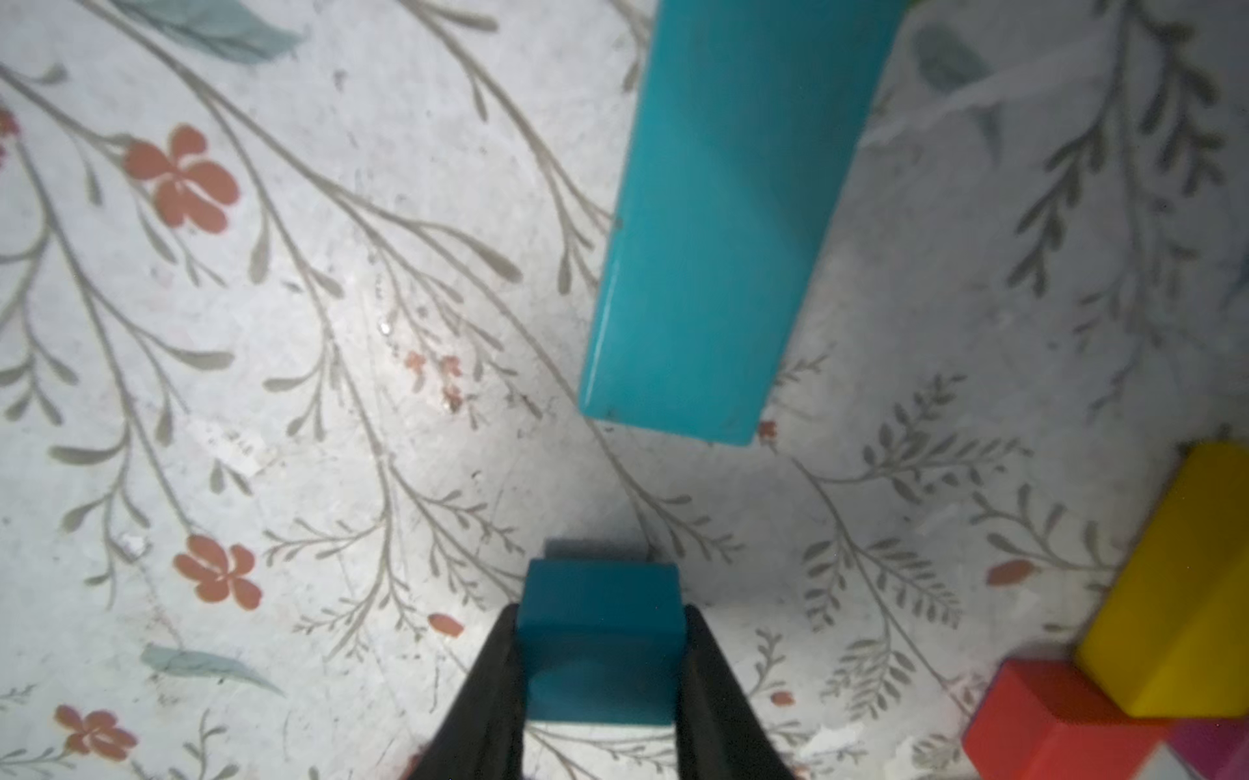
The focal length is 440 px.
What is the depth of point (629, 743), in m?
0.117
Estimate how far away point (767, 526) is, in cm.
9.5
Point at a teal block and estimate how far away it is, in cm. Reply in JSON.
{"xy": [761, 71], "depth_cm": 5.4}
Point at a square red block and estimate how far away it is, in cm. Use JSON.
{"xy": [1047, 729], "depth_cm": 10.0}
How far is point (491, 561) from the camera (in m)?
0.095
